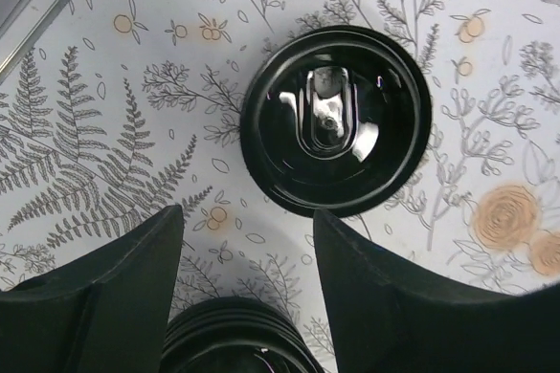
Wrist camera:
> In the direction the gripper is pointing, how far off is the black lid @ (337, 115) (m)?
I'd say 0.062 meters.
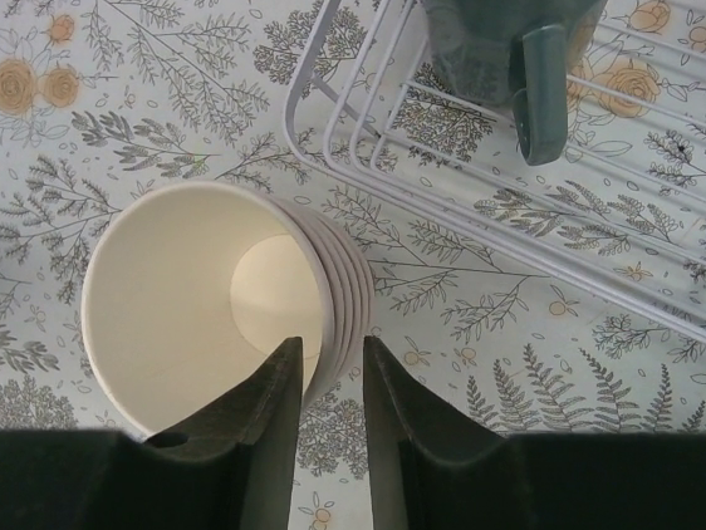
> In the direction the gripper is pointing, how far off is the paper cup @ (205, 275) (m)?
I'd say 0.062 meters.
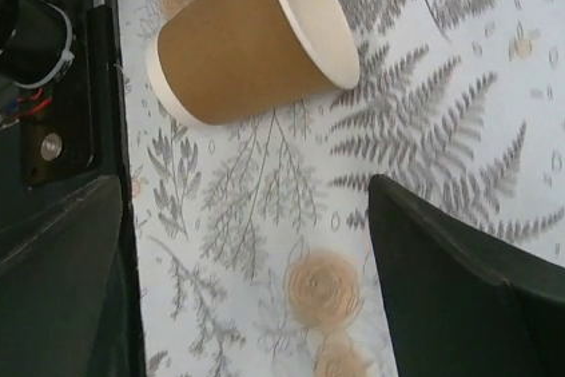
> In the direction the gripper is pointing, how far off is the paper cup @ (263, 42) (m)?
I'd say 0.102 meters.
